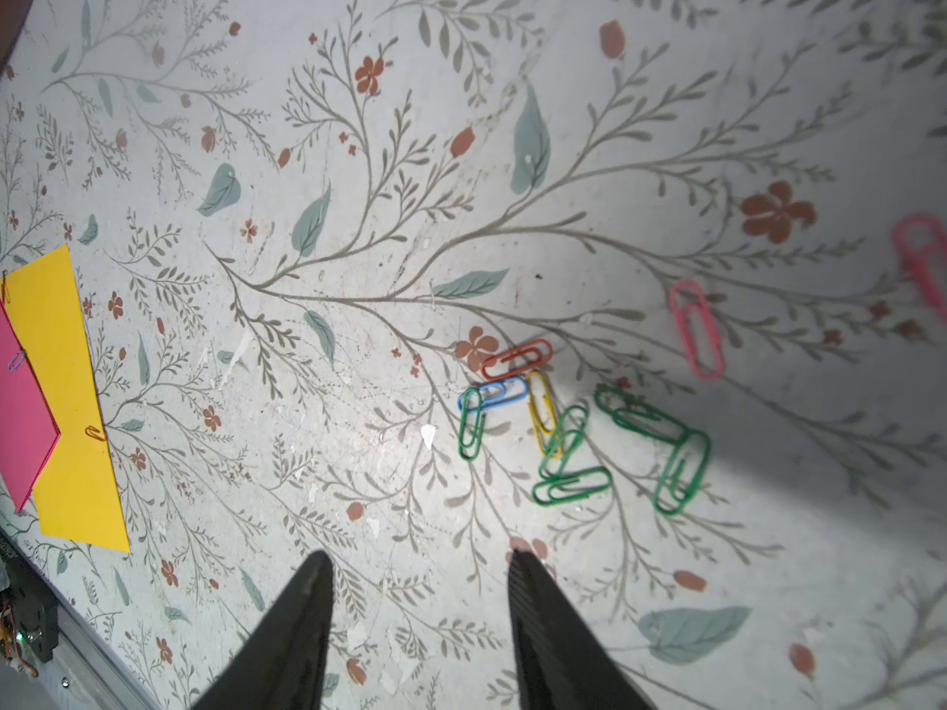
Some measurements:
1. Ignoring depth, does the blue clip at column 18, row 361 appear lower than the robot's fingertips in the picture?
no
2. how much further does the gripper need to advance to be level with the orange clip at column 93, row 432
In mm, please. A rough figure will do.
167 mm
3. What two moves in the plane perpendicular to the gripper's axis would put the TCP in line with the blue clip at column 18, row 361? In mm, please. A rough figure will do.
left 340 mm, down 69 mm
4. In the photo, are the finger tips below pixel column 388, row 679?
no
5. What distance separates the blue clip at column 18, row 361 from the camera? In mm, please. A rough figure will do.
330 mm
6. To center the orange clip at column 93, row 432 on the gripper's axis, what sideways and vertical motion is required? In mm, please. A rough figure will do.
left 240 mm, down 91 mm
